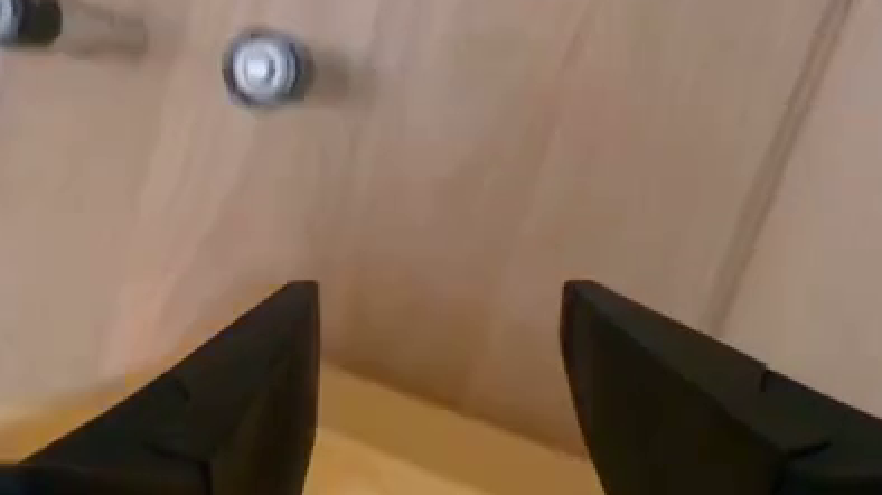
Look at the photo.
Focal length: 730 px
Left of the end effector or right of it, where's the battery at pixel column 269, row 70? Measured against the claw, the battery at pixel column 269, row 70 lies left.
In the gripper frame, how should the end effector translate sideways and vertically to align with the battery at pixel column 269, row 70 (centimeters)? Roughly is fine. The alignment correction needed for the battery at pixel column 269, row 70 in the end effector's frame is 3 centimeters left and 3 centimeters up.
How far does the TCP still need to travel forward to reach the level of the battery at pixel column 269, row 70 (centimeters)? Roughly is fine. Along the tool axis, the battery at pixel column 269, row 70 sits beyond the tool tip by 5 centimeters.
